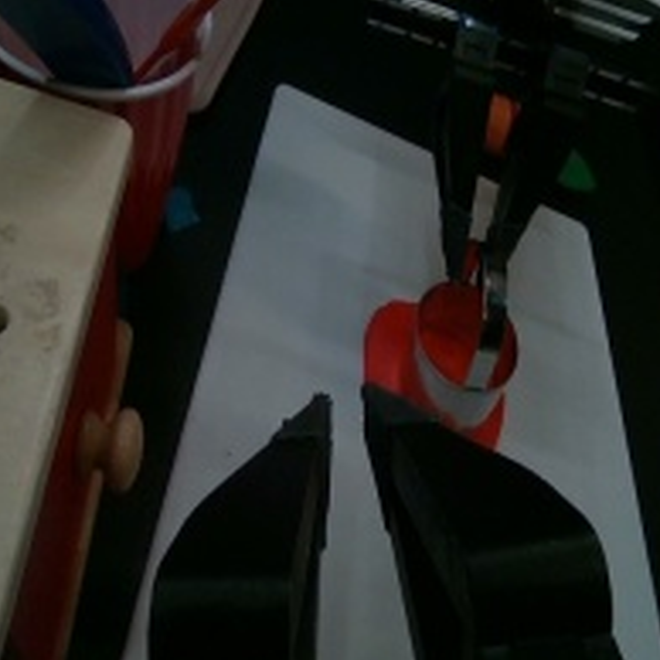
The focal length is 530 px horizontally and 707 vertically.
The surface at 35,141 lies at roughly nineteen centimetres from the camera.
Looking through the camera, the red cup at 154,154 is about twenty-four centimetres away.
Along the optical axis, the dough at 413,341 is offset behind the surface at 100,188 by eleven centimetres.
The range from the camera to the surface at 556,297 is thirty-nine centimetres.
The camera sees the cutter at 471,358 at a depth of twenty-eight centimetres.
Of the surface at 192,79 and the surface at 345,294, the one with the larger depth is the surface at 345,294.
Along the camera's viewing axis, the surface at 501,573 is seven centimetres out.
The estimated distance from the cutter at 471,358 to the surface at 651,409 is eighteen centimetres.
